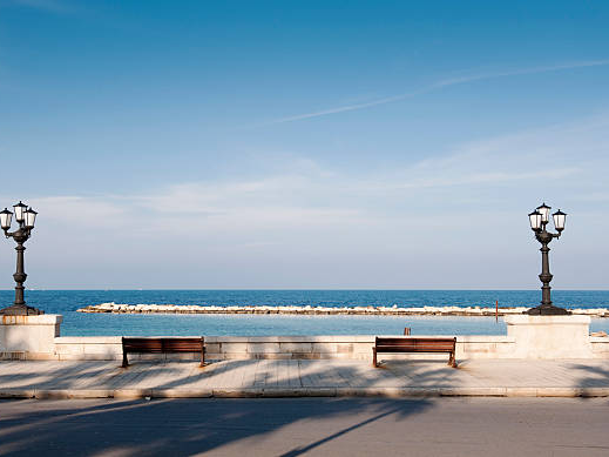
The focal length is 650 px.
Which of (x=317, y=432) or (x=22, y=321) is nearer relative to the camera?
(x=317, y=432)

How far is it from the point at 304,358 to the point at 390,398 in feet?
15.2

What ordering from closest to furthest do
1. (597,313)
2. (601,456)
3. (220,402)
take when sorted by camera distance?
(601,456)
(220,402)
(597,313)

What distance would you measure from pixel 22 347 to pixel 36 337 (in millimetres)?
417

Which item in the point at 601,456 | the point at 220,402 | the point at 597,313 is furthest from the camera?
the point at 597,313

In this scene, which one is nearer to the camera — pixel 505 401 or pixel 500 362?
pixel 505 401

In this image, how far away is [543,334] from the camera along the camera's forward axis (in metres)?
17.0

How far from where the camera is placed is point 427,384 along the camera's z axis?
12.9m

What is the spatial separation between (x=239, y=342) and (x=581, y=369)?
26.5ft

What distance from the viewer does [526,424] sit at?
971 cm

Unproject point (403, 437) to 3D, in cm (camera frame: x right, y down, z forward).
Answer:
(133, 282, 880)

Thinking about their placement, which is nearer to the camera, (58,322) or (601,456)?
(601,456)

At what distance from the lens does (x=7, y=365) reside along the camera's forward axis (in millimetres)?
15055

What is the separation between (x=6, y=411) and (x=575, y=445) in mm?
8636

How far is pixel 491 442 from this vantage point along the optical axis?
28.1 ft

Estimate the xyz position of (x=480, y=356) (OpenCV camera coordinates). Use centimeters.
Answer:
(456, 332, 1699)

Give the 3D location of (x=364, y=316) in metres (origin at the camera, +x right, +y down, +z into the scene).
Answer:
(6.94, 10.25, 75.74)

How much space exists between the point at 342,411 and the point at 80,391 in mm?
4943

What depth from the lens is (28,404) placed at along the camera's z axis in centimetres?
1127

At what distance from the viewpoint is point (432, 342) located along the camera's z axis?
15.0m

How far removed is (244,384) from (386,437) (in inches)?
178

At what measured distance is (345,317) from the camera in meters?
73.3

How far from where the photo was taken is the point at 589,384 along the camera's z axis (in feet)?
42.3
